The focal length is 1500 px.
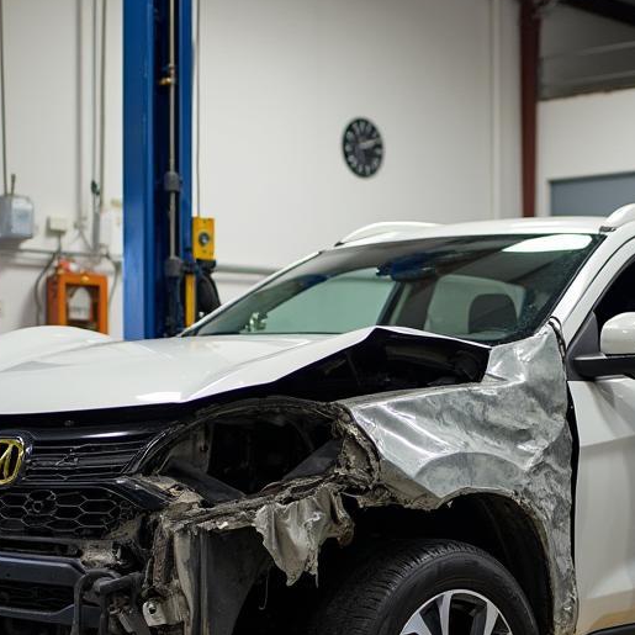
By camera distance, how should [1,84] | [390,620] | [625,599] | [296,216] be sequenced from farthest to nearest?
[296,216], [1,84], [625,599], [390,620]

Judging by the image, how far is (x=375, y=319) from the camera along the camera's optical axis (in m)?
4.74

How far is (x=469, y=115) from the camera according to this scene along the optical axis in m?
14.5

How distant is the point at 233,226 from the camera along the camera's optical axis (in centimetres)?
1216

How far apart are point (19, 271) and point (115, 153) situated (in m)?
1.22

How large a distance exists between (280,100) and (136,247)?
636cm

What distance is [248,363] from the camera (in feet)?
11.7

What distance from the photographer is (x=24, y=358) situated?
4.31m

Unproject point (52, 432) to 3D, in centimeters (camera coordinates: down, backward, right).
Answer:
(27, -359, -63)

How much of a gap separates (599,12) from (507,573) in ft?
43.8

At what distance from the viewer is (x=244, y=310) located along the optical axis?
5.02 meters

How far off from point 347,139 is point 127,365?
959cm

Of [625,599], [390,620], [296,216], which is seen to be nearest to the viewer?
[390,620]

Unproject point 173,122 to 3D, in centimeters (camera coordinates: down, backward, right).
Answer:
(-83, -654, -62)

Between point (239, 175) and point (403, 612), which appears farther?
point (239, 175)

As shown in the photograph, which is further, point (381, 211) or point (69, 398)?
point (381, 211)

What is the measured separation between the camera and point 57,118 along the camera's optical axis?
10902mm

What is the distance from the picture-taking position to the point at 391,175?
44.8 ft

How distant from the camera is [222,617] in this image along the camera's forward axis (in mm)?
3279

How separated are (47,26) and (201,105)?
4.88 ft

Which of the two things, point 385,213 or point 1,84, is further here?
point 385,213

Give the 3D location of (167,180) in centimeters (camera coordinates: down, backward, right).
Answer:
(-58, -640, -63)

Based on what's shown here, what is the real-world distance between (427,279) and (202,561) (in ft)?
5.51
